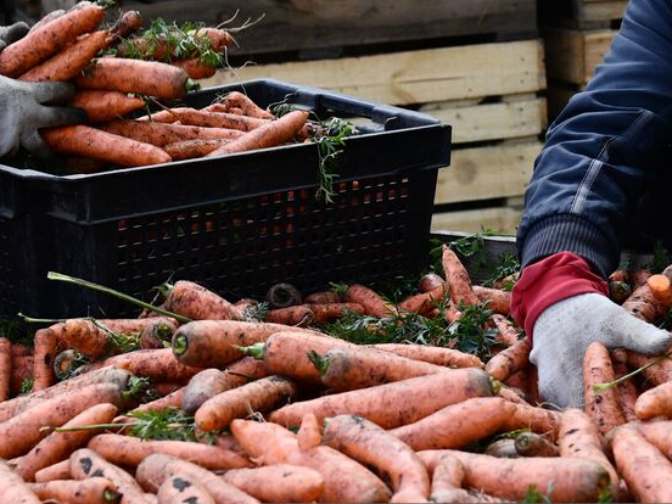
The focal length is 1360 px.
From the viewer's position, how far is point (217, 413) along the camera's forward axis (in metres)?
2.53

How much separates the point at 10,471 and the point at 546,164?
164cm

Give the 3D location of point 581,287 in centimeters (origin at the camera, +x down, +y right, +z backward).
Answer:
(7, 51, -287)

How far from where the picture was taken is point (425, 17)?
6.06 meters

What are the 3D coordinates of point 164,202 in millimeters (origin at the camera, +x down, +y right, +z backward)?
(-116, -404, -3199)

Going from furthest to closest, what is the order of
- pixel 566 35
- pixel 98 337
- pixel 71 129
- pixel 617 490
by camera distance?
pixel 566 35 → pixel 71 129 → pixel 98 337 → pixel 617 490

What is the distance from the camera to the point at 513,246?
3767 millimetres

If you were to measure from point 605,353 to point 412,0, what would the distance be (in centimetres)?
356

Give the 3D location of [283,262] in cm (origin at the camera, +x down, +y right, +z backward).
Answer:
(3, -13, -346)

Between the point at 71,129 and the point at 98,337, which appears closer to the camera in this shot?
the point at 98,337

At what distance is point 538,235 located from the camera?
317 centimetres

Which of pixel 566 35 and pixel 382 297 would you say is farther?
pixel 566 35

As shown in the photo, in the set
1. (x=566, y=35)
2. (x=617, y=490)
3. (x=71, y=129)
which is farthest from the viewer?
(x=566, y=35)

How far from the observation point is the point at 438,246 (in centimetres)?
393

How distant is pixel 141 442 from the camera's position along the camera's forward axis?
2451 millimetres

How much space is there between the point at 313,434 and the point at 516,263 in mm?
1381

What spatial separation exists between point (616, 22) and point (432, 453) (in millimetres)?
4269

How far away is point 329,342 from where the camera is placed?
276cm

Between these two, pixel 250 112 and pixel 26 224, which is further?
pixel 250 112

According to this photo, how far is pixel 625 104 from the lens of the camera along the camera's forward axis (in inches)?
139

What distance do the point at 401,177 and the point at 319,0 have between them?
2.47 meters

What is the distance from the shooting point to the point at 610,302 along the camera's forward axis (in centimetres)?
282

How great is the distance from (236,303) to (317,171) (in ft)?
1.27
